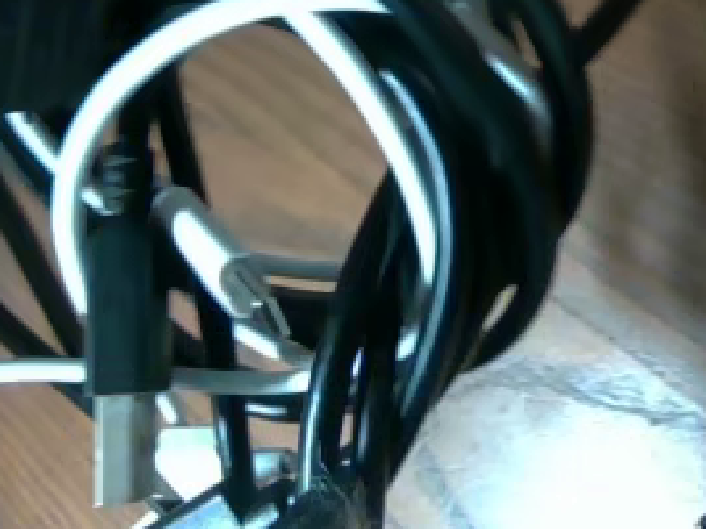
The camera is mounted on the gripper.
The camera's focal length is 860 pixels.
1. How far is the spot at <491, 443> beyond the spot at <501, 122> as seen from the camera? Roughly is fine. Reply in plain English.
14 cm, approximately.
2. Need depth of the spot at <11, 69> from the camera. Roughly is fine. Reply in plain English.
It's 10 cm away.
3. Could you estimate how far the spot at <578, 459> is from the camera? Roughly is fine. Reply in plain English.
Maybe 22 cm.
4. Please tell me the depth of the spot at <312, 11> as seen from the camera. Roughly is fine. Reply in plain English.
About 9 cm.
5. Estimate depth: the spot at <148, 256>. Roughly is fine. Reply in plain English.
Roughly 11 cm.
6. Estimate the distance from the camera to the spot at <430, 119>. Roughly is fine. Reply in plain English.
About 10 cm.
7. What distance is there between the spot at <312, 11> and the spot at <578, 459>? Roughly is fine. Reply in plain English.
My estimate is 16 cm.
